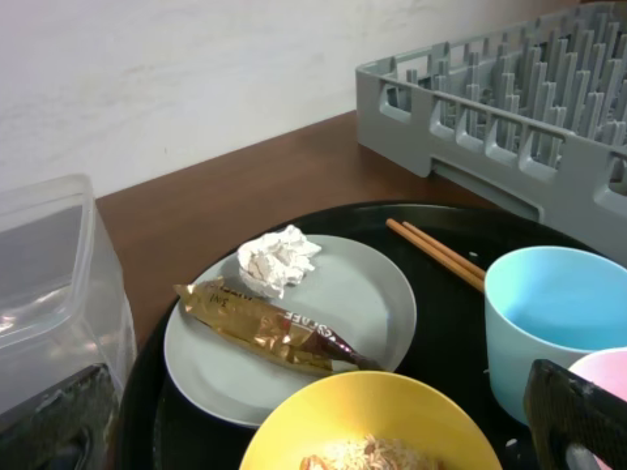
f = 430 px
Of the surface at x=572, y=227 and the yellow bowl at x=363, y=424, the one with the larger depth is the surface at x=572, y=227.
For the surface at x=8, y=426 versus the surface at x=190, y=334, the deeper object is the surface at x=190, y=334.
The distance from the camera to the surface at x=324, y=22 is sixty-four centimetres.
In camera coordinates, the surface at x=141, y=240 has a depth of forty-eight centimetres.
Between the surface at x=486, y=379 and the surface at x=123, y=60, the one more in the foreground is the surface at x=486, y=379.
